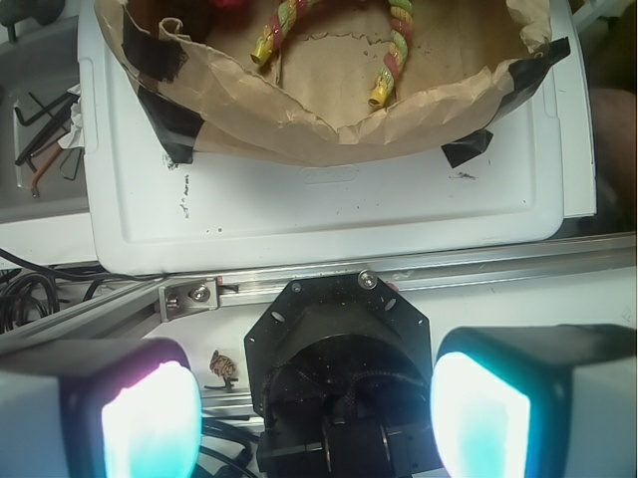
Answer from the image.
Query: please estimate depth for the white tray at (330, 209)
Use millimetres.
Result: The camera is separated from the white tray at (330, 209) by 296 mm.
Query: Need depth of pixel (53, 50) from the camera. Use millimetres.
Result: The distance between the lens and pixel (53, 50) is 334 mm.
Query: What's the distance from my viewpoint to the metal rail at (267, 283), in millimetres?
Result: The metal rail at (267, 283) appears at a camera distance of 303 mm.
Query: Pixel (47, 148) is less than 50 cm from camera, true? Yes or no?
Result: yes
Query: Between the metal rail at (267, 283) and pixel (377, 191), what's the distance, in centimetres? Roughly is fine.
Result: The Euclidean distance from the metal rail at (267, 283) to pixel (377, 191) measures 13 cm.
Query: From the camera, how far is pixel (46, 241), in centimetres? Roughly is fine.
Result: Along the camera's viewing axis, pixel (46, 241) is 31 cm out.
